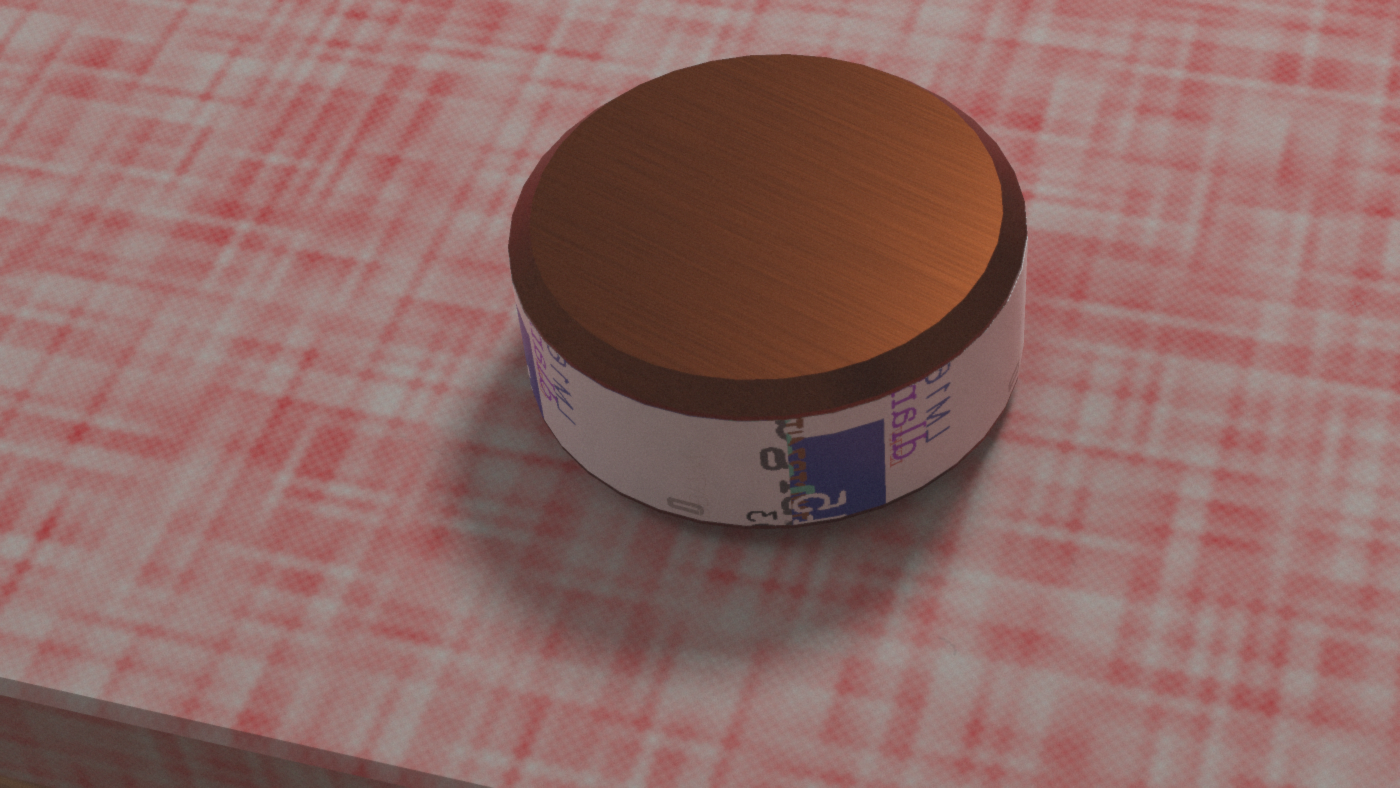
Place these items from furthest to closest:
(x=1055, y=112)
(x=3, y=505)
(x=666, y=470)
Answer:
(x=1055, y=112) > (x=3, y=505) > (x=666, y=470)

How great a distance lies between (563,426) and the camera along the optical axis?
394 millimetres

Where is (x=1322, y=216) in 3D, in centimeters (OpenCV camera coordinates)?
(11.1, -3.2, 43.0)

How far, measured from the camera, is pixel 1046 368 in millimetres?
410

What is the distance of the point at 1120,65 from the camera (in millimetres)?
462

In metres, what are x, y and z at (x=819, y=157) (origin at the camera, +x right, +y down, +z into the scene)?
(0.020, -0.039, 0.398)

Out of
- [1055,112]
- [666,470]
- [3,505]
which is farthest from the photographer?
[1055,112]

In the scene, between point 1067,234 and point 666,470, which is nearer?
point 666,470

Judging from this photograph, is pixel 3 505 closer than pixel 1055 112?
Yes

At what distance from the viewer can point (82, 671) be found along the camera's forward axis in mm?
381

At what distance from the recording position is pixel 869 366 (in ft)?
1.201

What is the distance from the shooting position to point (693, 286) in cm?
38.0

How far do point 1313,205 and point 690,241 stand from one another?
12.1 centimetres

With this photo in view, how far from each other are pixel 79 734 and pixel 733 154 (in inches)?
5.58

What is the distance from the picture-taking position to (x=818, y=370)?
1.199 ft

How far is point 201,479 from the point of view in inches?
16.01

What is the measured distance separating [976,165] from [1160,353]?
0.158 feet

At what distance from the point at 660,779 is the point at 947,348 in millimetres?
79

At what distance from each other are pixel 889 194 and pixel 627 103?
0.166ft

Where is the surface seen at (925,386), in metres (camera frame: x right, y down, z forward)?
(0.035, -0.001, 0.371)

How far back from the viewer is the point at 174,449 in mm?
412

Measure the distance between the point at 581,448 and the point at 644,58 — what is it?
111 millimetres
